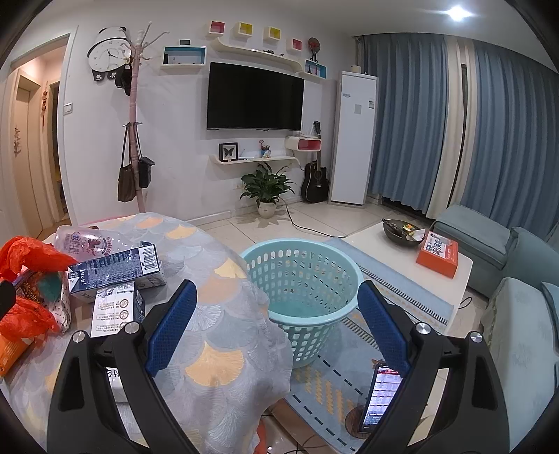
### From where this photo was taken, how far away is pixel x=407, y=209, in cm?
Approximately 252.1cm.

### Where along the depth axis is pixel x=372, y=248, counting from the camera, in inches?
About 39.5in from the camera.

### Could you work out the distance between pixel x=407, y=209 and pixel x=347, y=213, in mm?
943mm or so.

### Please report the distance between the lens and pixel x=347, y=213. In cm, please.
243.1cm, roughly.

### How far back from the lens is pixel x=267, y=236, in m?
Maybe 1.871m.

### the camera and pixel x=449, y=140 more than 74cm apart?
yep

